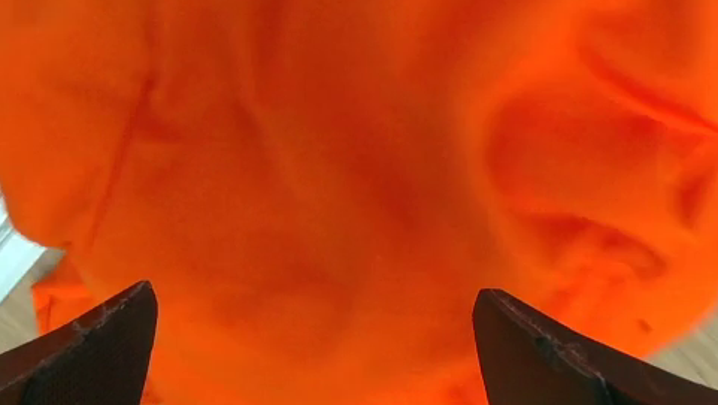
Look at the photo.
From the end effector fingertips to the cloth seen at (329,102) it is 67 millimetres.
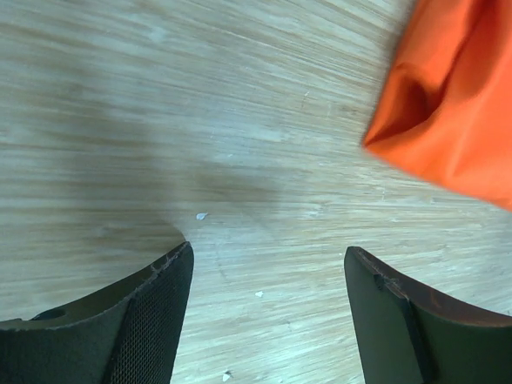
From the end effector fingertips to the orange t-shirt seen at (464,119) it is 118 millimetres.
